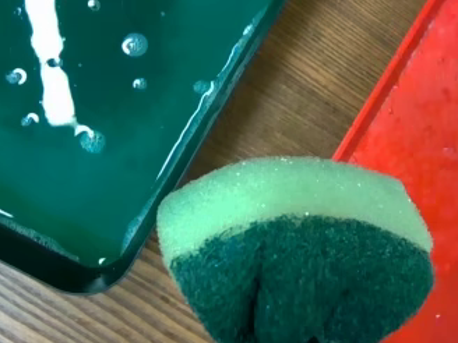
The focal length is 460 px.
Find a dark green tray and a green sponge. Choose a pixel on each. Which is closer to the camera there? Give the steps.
Dark green tray: pixel (42, 184), depth: about 24.3 cm
Green sponge: pixel (293, 233), depth: about 7.5 cm
Compare the depths: 7.5 < 24.3
Closer to the camera: green sponge
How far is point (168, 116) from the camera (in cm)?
25.5
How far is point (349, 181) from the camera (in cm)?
8.4
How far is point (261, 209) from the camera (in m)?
0.074
